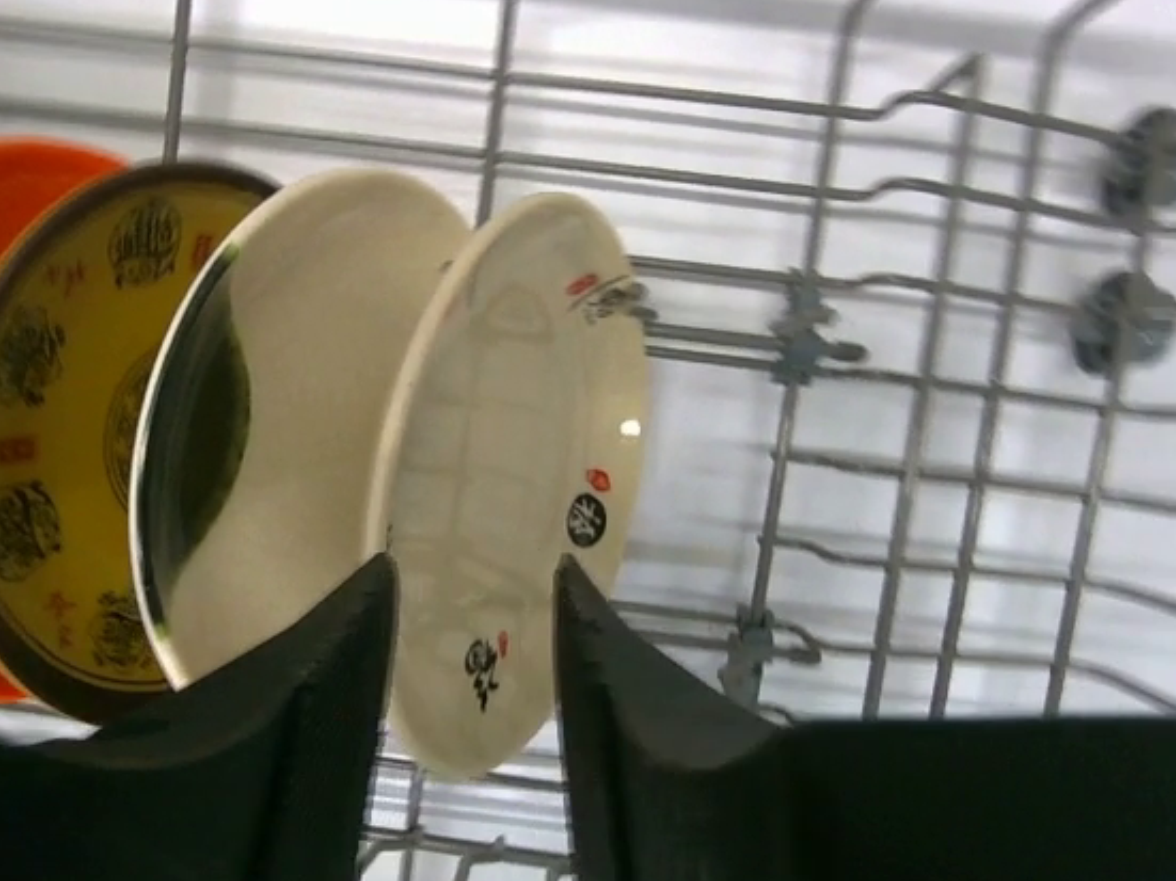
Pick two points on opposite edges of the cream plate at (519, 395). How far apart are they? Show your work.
True span ≈ 14.2 cm
Edges: (471, 774), (544, 195)
Apparent span = sqrt((544 - 471)^2 + (774 - 195)^2) = 584 px
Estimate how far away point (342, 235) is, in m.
0.202
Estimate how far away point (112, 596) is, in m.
0.217
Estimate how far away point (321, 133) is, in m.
0.302
